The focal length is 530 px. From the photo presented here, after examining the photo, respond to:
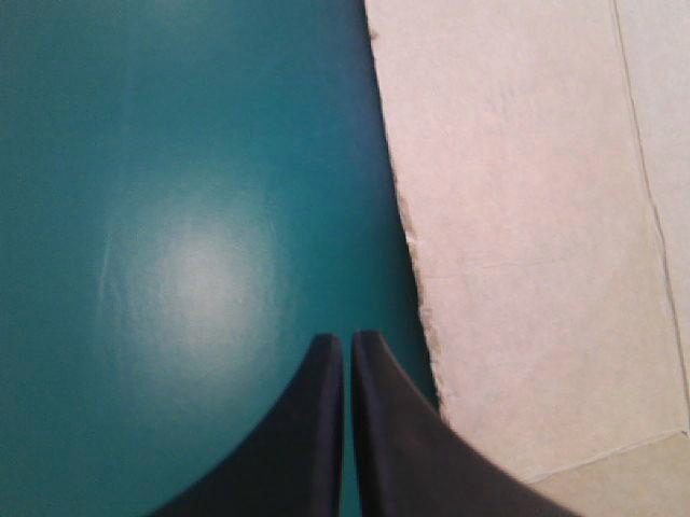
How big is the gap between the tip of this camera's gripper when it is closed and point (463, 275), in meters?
0.109

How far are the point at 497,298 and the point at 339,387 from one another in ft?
0.451

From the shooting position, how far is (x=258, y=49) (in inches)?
9.04

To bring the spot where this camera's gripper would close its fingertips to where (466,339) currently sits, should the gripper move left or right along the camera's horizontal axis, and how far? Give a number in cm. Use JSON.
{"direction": "right", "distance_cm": 5.0}

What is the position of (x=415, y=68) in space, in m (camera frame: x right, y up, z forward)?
(0.030, 0.067, 0.217)

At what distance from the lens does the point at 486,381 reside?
21.7cm

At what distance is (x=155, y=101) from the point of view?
0.777 ft

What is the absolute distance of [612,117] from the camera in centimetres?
20.9

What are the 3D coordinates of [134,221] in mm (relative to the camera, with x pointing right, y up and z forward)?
(-92, 5, 239)

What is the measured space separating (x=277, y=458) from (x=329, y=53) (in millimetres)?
187

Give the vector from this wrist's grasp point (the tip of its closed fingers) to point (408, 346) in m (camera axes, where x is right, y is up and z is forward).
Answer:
(0.027, -0.016, 0.103)

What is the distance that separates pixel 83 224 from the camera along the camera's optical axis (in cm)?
24.3

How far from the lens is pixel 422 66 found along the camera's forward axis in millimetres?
217

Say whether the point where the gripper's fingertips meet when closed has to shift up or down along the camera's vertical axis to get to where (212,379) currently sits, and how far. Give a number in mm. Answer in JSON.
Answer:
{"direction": "down", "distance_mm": 34}

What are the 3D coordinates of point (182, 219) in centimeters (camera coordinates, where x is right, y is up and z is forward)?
(-7.0, 0.6, 23.6)

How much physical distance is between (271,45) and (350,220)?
0.082 meters

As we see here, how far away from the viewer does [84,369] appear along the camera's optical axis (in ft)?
0.803

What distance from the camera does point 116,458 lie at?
9.61 inches

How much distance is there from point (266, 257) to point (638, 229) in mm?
150

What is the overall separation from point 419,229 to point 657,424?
119 millimetres

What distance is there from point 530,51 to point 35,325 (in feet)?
0.810

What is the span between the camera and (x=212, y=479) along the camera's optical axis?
0.066 metres
